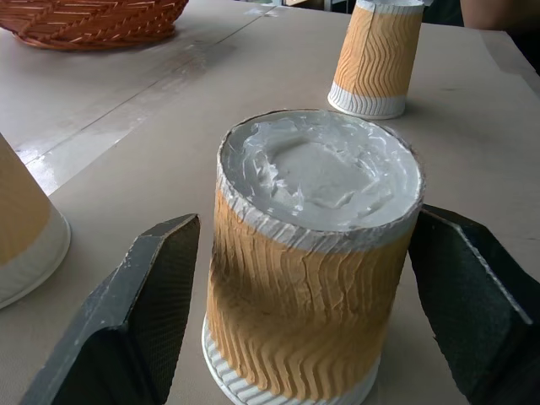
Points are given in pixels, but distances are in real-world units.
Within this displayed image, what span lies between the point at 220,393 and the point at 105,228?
0.353ft

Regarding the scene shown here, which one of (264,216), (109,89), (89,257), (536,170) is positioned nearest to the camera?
(264,216)

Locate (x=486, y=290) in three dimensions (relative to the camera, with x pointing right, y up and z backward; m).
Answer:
(0.041, -0.017, -0.063)

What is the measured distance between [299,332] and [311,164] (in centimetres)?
4.3

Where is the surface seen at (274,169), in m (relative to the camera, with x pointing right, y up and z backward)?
(0.001, 0.009, -0.084)

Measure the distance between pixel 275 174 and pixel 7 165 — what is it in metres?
0.11

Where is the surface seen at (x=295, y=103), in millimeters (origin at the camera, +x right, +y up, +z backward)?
(22, 85, -284)

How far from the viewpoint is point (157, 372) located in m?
0.07

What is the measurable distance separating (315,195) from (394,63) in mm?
214

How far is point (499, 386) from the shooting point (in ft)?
0.20

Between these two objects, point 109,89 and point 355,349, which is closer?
point 355,349

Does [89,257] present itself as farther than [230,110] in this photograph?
No

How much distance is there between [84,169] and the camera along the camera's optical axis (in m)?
0.21

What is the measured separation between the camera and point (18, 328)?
5.12 inches

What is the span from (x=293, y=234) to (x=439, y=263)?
0.04 meters

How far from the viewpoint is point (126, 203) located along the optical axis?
7.53 inches

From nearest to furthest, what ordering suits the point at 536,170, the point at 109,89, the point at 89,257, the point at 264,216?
the point at 264,216, the point at 89,257, the point at 536,170, the point at 109,89

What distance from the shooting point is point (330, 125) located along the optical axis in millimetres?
102

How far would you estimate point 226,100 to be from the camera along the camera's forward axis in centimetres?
28.6

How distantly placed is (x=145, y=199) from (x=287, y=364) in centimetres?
13.9

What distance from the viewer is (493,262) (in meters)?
0.06

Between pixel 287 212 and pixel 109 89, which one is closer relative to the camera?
pixel 287 212

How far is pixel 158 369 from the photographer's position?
0.07 m
